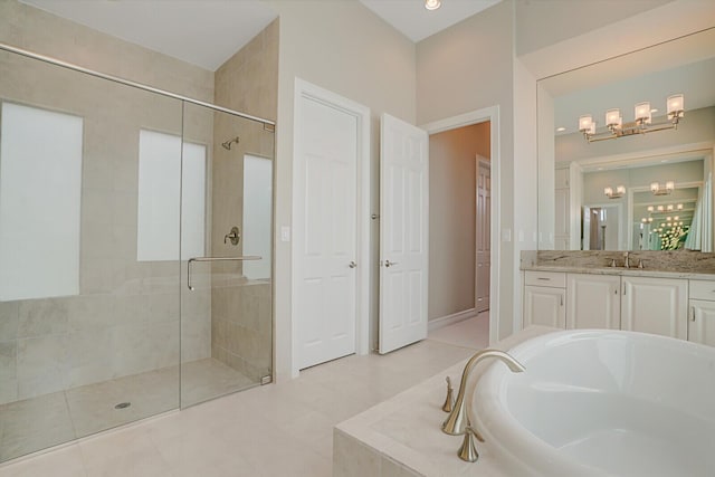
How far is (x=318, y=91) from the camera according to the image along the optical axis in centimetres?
281

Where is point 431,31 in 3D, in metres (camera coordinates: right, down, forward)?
(0.80, -2.23, 3.61)

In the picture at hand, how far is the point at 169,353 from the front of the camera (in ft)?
8.63

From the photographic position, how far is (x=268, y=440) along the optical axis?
69.6 inches

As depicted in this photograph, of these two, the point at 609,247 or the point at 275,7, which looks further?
the point at 609,247

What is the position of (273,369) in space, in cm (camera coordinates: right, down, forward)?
(-63, 98, 251)

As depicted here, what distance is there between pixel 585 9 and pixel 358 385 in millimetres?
3488

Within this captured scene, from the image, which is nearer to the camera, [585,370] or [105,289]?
[585,370]

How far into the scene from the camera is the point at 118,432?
185cm

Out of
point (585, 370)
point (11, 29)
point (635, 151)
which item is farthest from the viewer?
point (635, 151)

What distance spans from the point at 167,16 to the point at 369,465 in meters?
3.25

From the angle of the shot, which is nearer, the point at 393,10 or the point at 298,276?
the point at 298,276

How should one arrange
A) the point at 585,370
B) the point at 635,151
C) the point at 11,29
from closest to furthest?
the point at 585,370 → the point at 11,29 → the point at 635,151

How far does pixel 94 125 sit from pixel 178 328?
1.60 m

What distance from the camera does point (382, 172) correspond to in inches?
123

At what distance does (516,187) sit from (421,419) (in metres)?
2.58

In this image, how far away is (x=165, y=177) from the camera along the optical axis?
2562mm

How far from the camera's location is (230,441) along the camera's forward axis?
1.76 metres

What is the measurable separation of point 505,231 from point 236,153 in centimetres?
245

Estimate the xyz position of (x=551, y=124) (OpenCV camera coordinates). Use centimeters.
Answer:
(200, -117, 345)

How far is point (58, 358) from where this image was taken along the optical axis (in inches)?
90.7

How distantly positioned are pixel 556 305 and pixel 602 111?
1.92 m

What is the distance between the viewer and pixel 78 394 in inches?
89.5
